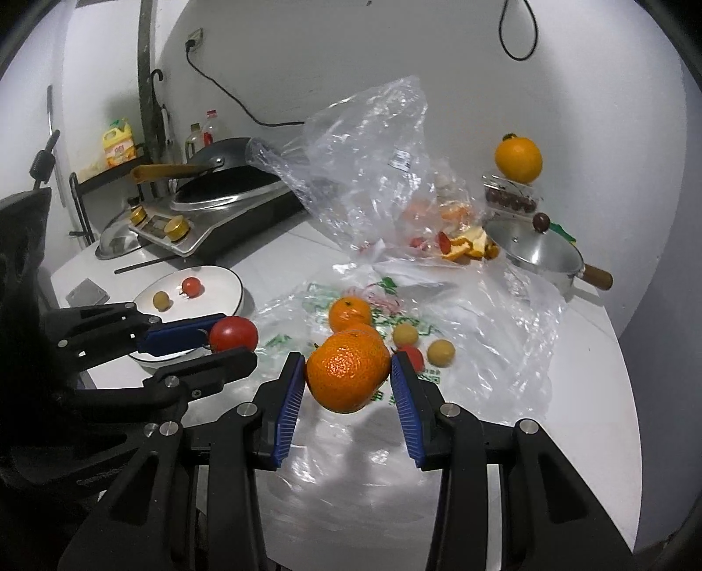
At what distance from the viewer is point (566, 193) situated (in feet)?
1.456

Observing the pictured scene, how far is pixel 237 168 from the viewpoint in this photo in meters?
0.503

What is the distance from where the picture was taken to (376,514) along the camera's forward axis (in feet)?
0.454

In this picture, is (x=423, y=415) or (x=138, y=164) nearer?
(x=423, y=415)

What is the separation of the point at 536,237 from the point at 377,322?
26.4 cm

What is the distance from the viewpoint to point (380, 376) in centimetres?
11.4

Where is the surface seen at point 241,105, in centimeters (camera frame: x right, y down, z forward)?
(-33.6, -57.7, 66.8)

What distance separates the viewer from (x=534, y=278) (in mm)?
218

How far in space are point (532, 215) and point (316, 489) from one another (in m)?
0.543

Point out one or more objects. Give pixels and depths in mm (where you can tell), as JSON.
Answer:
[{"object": "clear box", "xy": [510, 196]}, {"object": "steel lidded pot", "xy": [540, 255], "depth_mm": 322}]

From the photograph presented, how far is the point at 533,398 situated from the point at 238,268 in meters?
0.430

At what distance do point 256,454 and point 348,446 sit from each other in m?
0.147

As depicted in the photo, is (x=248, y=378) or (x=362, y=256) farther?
(x=362, y=256)

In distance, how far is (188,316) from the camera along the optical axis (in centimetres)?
30.2

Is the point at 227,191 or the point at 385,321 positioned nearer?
the point at 385,321

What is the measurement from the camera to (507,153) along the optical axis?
1.266ft

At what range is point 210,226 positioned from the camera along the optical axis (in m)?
0.347

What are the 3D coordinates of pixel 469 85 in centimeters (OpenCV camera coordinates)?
(26.7, -44.0, 42.2)
